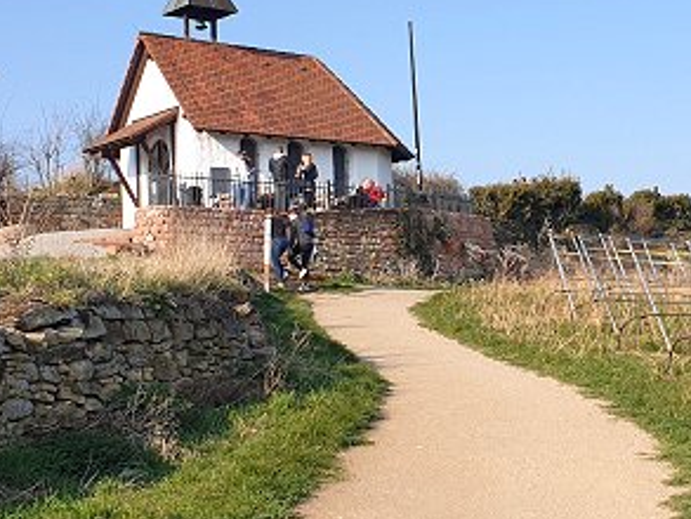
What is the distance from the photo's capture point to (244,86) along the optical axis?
127 ft

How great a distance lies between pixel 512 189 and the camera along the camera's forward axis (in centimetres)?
4370

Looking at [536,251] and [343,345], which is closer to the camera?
[343,345]

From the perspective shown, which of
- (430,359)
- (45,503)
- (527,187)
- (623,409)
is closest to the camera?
(45,503)

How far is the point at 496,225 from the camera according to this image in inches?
1589

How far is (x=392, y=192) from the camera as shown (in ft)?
126

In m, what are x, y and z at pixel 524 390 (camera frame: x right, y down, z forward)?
(2.08, 1.53, 15.10)

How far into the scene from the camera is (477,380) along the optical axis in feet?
52.0

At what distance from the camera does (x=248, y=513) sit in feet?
30.8

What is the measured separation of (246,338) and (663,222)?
33582 mm

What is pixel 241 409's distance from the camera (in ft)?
44.1

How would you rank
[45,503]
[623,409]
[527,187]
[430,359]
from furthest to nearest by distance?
[527,187], [430,359], [623,409], [45,503]

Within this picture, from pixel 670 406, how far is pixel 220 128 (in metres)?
24.2

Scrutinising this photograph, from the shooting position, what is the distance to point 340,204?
35.1 meters

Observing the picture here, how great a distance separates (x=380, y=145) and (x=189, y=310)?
2550cm

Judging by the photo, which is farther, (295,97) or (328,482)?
(295,97)

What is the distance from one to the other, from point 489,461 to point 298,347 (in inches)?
215

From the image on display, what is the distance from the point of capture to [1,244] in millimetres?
26058

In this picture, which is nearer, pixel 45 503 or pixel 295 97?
pixel 45 503

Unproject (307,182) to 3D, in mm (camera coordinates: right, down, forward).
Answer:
(-957, -1995, 34365)

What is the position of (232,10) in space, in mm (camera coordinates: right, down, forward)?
(-3716, -8290, 44326)

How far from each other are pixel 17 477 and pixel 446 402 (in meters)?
5.25

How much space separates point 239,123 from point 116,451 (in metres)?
25.6
